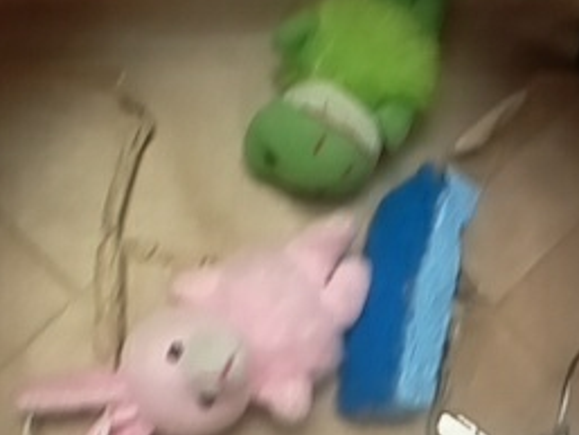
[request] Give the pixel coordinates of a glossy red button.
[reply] Not in frame.
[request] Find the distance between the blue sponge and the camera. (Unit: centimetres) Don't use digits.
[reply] Twenty-two centimetres.
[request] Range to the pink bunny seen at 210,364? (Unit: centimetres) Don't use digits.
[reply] Nineteen centimetres.
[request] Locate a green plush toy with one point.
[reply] 339,91
